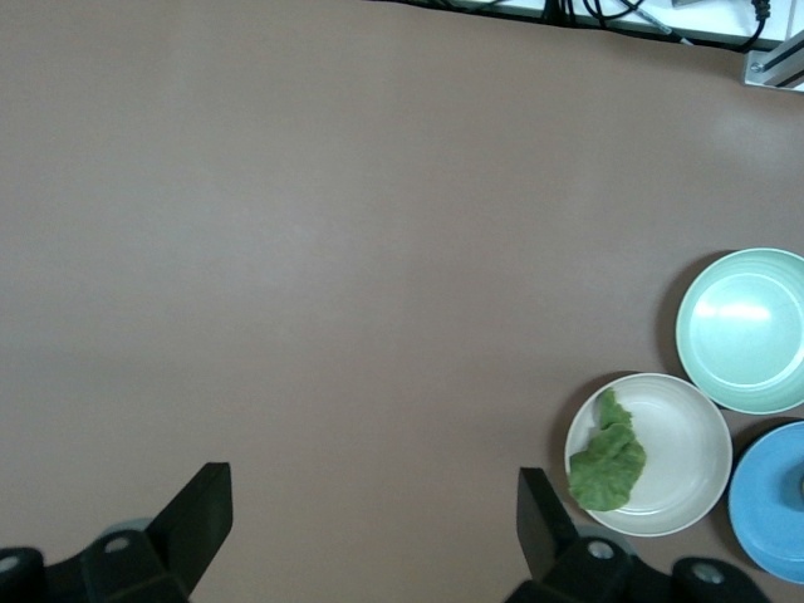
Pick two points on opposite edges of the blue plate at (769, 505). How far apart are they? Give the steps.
True size ≈ 16.1 cm
Edge pixels: (765, 434), (765, 570)
Size in the image = 570 - 434 = 136 px
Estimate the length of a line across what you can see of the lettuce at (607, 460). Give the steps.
True size ≈ 12.6 cm
Edge pixels: (584, 509), (630, 415)
Size in the image = √((630 - 584)² + (509 - 415)²) = 105 px
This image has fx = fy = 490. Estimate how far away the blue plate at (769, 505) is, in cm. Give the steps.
Distance = focal length · true size / size in the image = 490 · 16.1 / 136 = 58.0 cm
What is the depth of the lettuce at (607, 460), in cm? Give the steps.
Distance = focal length · true size / size in the image = 490 · 12.6 / 105 = 58.8 cm
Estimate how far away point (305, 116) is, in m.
0.595
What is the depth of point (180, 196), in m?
0.599
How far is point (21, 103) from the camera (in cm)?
59.9
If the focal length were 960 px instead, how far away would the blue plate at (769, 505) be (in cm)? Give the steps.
Distance = focal length · true size / size in the image = 960 · 16.1 / 136 = 113.6 cm
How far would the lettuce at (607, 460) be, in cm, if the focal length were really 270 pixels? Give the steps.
Distance = focal length · true size / size in the image = 270 · 12.6 / 105 = 32.4 cm
